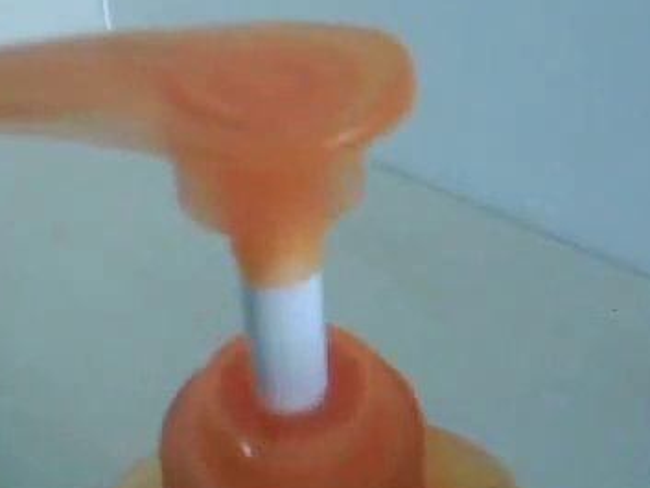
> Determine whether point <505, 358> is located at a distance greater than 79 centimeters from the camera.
no
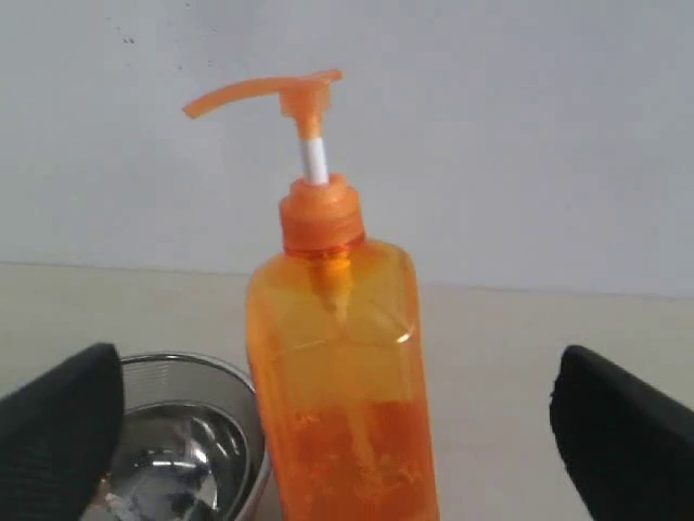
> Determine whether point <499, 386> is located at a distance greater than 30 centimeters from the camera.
yes
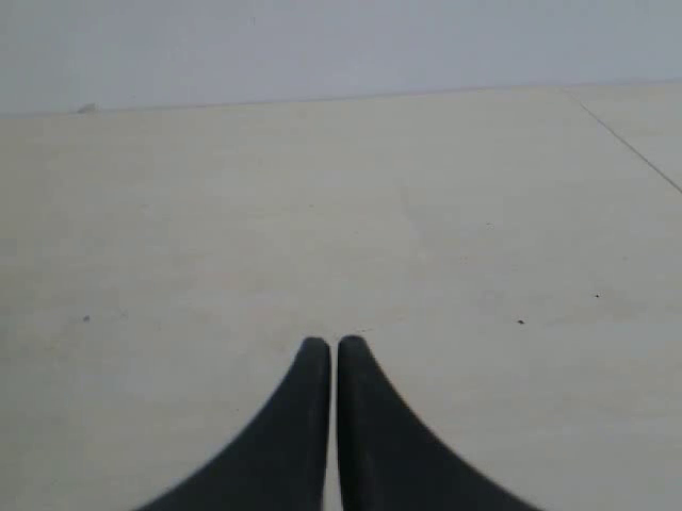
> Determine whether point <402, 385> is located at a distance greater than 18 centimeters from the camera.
yes
